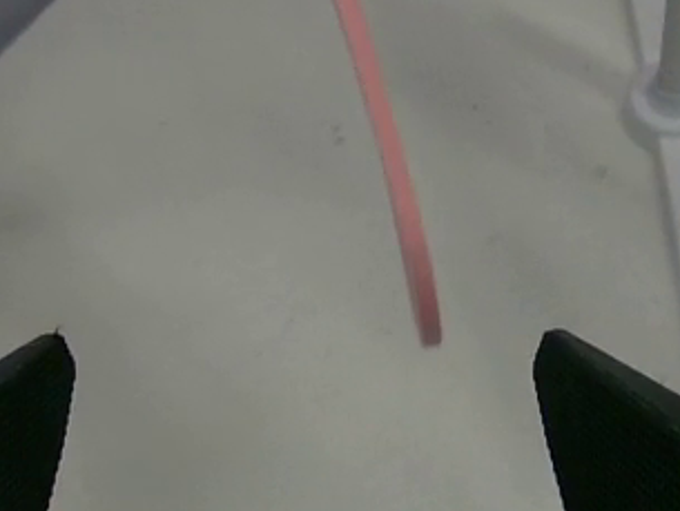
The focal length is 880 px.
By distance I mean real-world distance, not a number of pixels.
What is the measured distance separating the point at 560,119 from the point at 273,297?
0.756ft

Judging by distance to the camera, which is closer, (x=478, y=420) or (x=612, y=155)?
(x=478, y=420)

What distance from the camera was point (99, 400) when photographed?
592mm

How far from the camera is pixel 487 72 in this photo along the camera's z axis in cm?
62.8

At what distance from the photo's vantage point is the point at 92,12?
73.8 cm

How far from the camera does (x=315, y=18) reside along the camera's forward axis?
2.235ft

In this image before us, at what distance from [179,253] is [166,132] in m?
0.105

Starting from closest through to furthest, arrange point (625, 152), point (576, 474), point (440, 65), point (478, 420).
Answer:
point (576, 474), point (478, 420), point (625, 152), point (440, 65)

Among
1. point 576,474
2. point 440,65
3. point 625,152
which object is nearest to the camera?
point 576,474

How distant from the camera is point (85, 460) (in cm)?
57.7

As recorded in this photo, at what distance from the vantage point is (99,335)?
2.006 feet

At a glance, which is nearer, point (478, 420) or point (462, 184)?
point (478, 420)

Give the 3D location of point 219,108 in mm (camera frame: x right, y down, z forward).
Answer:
(-92, -113, 667)

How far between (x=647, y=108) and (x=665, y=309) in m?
0.129

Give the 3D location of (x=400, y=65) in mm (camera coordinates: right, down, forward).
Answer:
(44, -140, 646)

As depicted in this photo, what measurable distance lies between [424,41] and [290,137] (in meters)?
0.123

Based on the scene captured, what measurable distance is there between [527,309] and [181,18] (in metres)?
0.371

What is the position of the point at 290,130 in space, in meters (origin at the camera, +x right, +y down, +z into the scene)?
(-0.036, -0.092, 0.645)

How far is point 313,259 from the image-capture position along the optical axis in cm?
59.9

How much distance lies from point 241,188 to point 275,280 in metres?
0.079

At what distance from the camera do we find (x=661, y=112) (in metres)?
0.558

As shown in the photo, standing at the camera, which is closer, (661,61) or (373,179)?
(661,61)

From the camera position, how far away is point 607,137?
1.929 feet
